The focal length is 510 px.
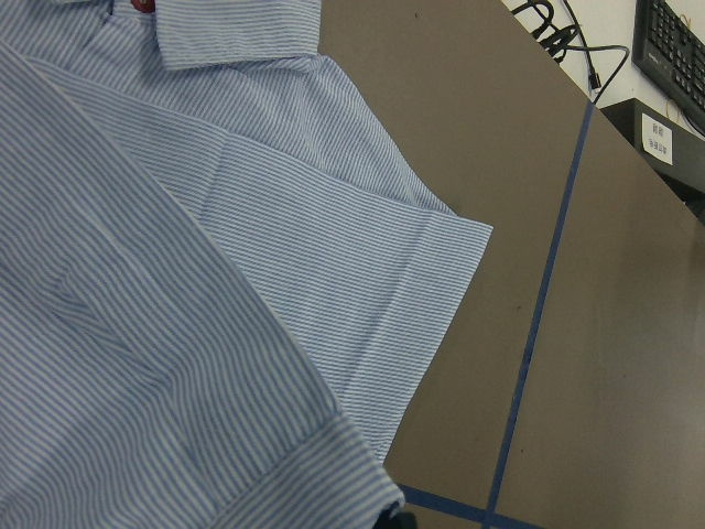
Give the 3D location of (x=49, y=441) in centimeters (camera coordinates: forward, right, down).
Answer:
(21.2, -12.6, 7.2)

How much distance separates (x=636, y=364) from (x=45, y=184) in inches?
21.56

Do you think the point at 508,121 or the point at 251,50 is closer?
the point at 251,50

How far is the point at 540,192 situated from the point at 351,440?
352mm

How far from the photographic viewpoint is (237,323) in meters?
0.202

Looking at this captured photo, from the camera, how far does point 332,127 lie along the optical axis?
33.5cm

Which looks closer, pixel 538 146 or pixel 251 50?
pixel 251 50

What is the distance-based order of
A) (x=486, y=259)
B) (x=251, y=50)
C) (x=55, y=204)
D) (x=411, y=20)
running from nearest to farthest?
(x=55, y=204) < (x=251, y=50) < (x=411, y=20) < (x=486, y=259)

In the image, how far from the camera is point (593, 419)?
482mm

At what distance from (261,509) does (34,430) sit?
0.107 meters

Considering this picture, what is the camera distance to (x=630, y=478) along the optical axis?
0.513 meters

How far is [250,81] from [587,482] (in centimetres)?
44.7

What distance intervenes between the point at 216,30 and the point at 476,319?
0.270 m

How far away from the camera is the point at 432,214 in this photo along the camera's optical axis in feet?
1.170

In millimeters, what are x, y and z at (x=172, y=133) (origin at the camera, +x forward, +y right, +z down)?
(271, -96, -71)

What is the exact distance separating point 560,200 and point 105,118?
1.257 ft

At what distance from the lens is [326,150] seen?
0.334 meters

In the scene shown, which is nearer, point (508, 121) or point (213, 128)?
point (213, 128)

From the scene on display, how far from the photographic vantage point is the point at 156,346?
0.209 metres

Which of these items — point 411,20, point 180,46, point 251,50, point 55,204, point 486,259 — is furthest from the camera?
point 486,259

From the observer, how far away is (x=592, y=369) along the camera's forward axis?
48.6 centimetres

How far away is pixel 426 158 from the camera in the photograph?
38.2cm

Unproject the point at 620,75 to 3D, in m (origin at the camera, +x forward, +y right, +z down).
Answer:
(0.751, 0.394, -0.282)
